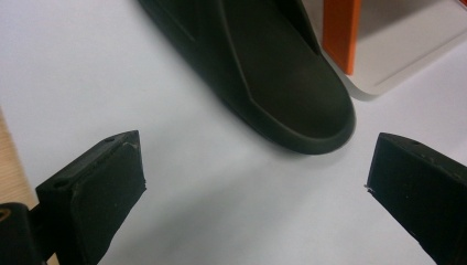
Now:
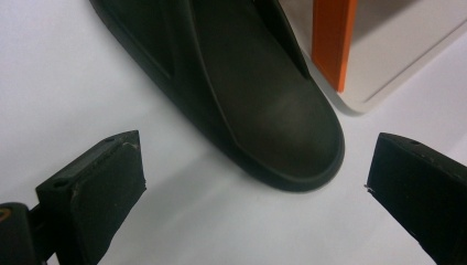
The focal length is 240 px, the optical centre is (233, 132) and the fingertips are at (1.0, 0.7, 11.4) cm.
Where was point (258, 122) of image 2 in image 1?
[272, 86]
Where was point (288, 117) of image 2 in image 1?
[301, 86]
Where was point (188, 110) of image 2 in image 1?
[209, 72]
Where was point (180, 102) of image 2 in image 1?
[201, 63]
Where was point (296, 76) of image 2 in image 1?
[309, 54]
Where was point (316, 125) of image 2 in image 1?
[327, 94]
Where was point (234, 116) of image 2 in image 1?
[250, 78]
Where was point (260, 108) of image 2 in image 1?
[274, 75]
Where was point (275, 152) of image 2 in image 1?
[288, 112]
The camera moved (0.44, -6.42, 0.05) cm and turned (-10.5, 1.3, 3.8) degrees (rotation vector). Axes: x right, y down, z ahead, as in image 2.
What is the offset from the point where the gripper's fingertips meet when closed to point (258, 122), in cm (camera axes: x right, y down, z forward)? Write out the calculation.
In image 1: (272, 86)
Lens distortion: small
Corrected for the turn = (272, 86) rotated by (10.5, -1.3, -3.8) degrees = (264, 36)
Shift in y = 36 - 122 = -86 px
Pixels from centre = 36 - 132 = -96 px
Depth = (focal length · move down - pixels from centre · move ahead) / shift = (240 · (-6.42) - (-96) · 0.05) / (-86) = (-1540.8 - (-4.8)) / (-86) = -1536 / (-86) = 17.9 cm
Right of the camera = (x - centre x) · depth / focal length = (258 - 233) · 17.9 / 240 = 1.9 cm
Down from the camera = (y - centre y) · depth / focal length = (122 - 132) · 17.9 / 240 = -0.7 cm
From the fingertips = (right, down, depth) - fingertips = (1.9, -0.7, 17.9) - (1.0, 0.7, 11.4) = (0.9, -1.4, 6.5) cm
Is that point where the fingertips would close? no
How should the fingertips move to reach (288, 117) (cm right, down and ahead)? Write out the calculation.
In image 1: (301, 86)
Lens distortion: small
Corrected for the turn = (301, 86) rotated by (10.5, -1.3, -3.8) degrees = (294, 34)
Shift in y = 34 - 117 = -83 px
Pixels from centre = 34 - 132 = -98 px
Depth = (focal length · move down - pixels from centre · move ahead) / shift = (240 · (-6.42) - (-98) · 0.05) / (-83) = (-1540.8 - (-4.9)) / (-83) = -1535.9 / (-83) = 18.5 cm
Right of the camera = (x - centre x) · depth / focal length = (288 - 233) · 18.5 / 240 = 4.2 cm
Down from the camera = (y - centre y) · depth / focal length = (117 - 132) · 18.5 / 240 = -1.2 cm
From the fingertips = (right, down, depth) - fingertips = (4.2, -1.2, 18.5) - (1.0, 0.7, 11.4) = (3.2, -1.9, 7.1) cm
Is that point where the fingertips would close? no
